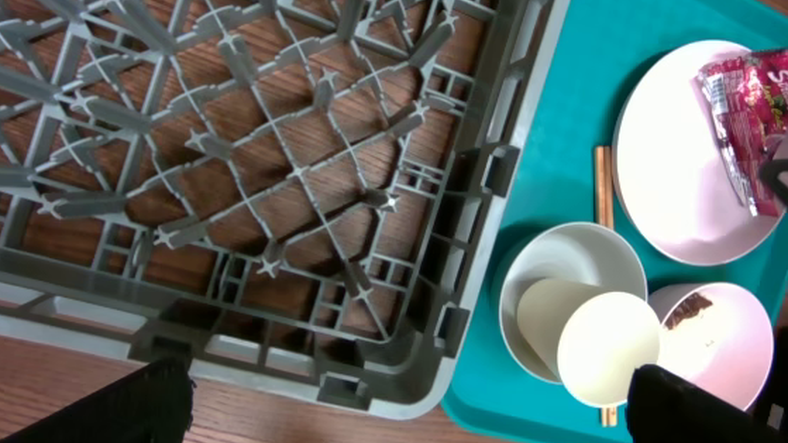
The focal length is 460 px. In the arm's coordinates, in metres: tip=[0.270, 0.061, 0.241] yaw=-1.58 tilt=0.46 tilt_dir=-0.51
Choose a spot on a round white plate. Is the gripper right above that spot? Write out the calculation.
Round white plate: at (690, 217)
Where the gripper would land: (334, 248)
Offset right in the picture ≈ 0.306 m
Offset up in the picture ≈ 0.020 m
Picture right, in the arm's axes = (cos(yaw), sin(yaw)) = (cos(-1.58), sin(-1.58)) = (-0.009, -1.000)
Picture up, in the arm's axes = (-sin(yaw), cos(yaw)) = (1.000, -0.009)
Move = offset right × picture right + offset up × picture up = 0.306 × (-0.009, -1.000) + 0.020 × (1.000, -0.009) = (0.017, -0.306) m
Goal = tip + move = (0.270, 0.061) + (0.017, -0.306) = (0.287, -0.245) m
Length of the move = √(0.017² + (-0.306)²) = 0.306 m
Lined up (within 0.02 m)? 0.306 ≥ 0.02, so no
